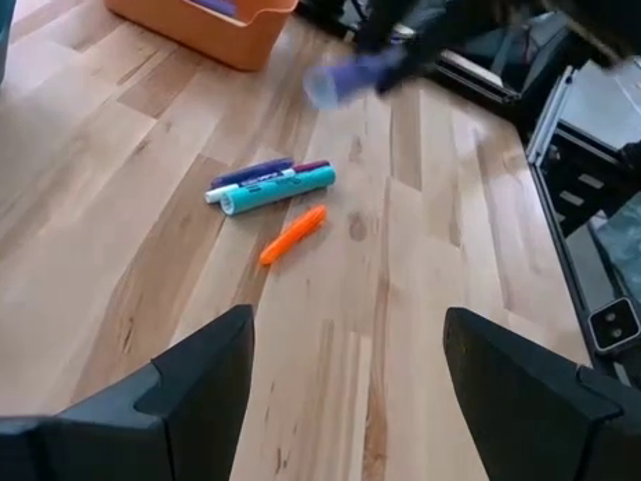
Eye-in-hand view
* **jaw tip to the teal marker at pixel (272, 191) distance:** 10.8 inches
* **tool tip to the purple marker at pixel (278, 165):** 12.1 inches
